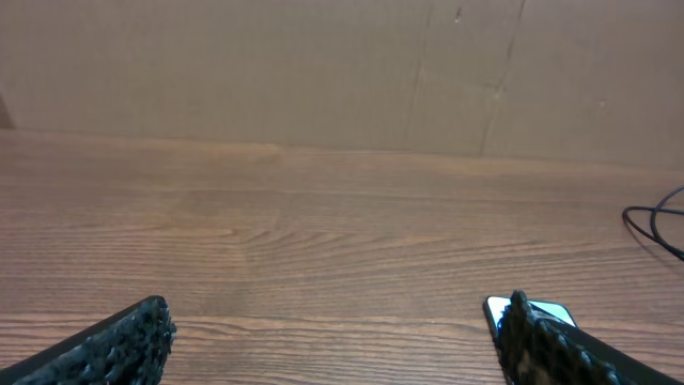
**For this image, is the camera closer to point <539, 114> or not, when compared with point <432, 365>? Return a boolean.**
False

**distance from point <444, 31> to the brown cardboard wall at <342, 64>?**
16.5 cm.

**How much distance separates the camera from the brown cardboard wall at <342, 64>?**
55.3 cm.

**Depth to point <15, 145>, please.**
52.6 cm.

